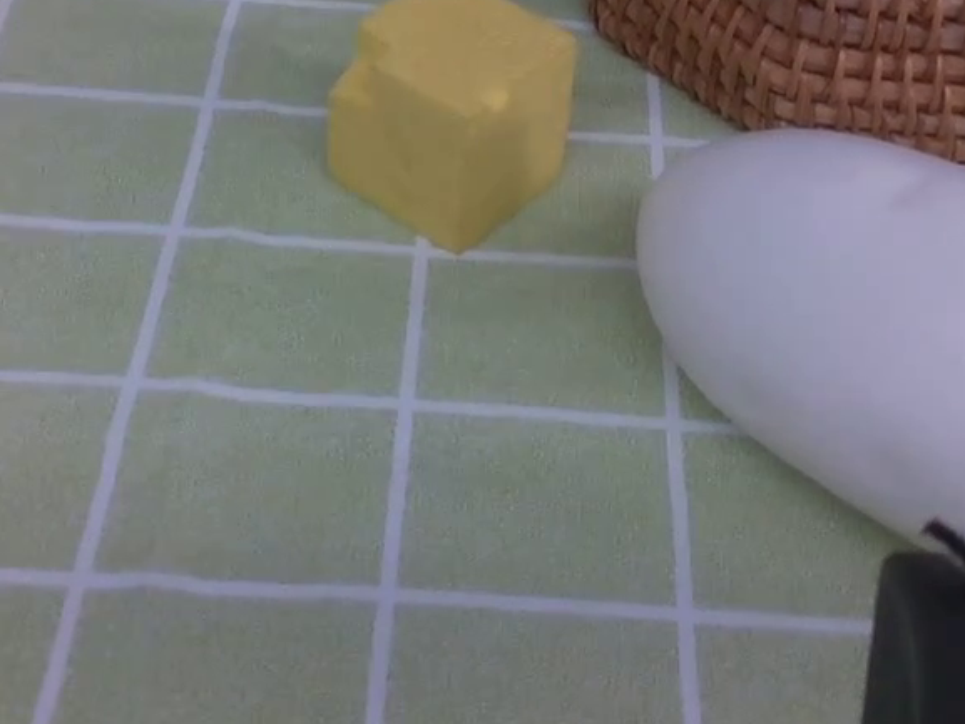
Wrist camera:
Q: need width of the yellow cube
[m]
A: roughly 0.047 meters
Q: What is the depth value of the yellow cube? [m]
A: roughly 0.265 meters
